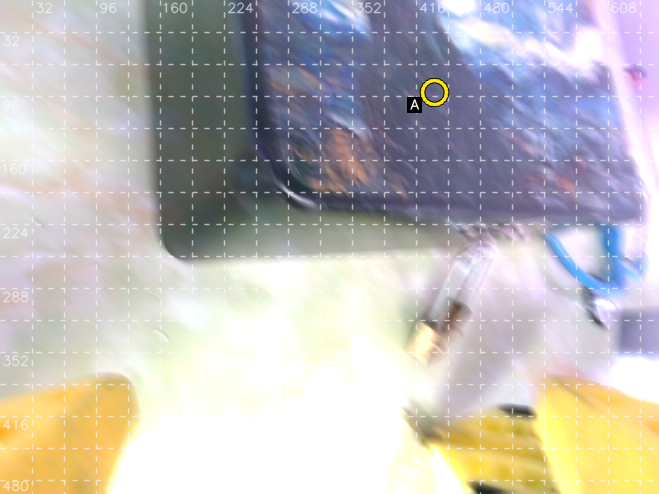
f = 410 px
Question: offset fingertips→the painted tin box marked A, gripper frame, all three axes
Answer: Right 0.030 m / up 0.053 m / forward 0.066 m

